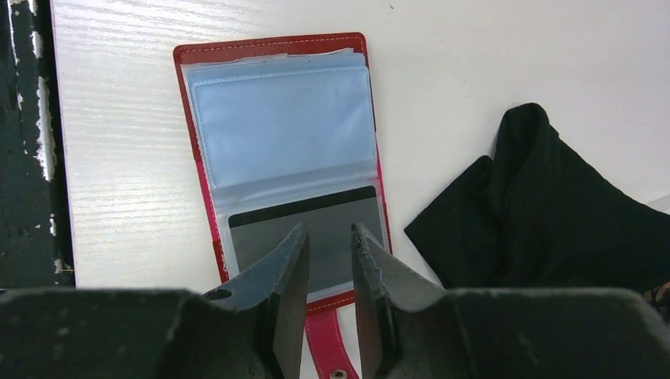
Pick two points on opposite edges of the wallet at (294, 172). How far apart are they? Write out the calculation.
Real size ≈ 10.1 cm
Endpoints: (199, 184), (378, 162)
Apparent size = √((378 - 199)² + (184 - 162)²) = 180 px
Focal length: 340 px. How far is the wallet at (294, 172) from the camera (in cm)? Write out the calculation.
Distance from the camera = focal length × real size / apparent size = 340 × 10.1 / 180 = 19.1 cm
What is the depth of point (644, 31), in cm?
27.1
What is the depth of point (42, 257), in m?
0.163
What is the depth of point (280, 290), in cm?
7.6
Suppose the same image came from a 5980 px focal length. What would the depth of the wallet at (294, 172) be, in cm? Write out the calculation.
Distance from the camera = focal length × real size / apparent size = 5980 × 10.1 / 180 = 335.5 cm
